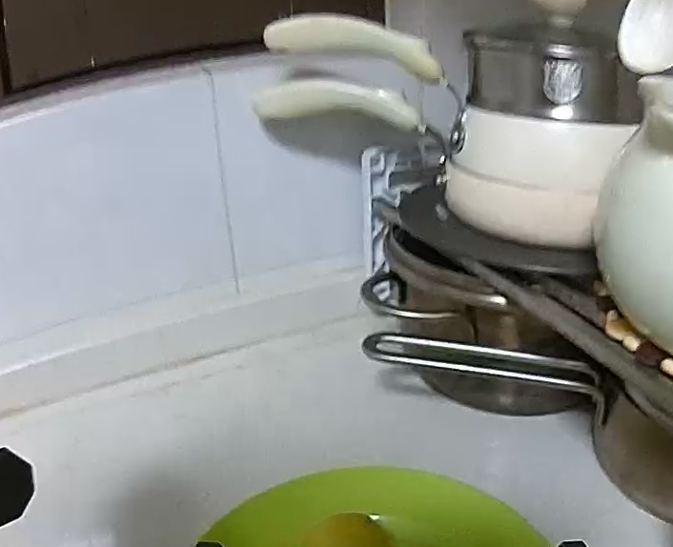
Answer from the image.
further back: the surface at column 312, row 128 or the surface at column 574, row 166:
the surface at column 312, row 128
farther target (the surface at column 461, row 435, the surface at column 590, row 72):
the surface at column 461, row 435
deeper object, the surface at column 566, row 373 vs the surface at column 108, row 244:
the surface at column 108, row 244
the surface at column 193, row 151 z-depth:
18 inches
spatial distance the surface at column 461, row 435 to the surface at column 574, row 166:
8 inches
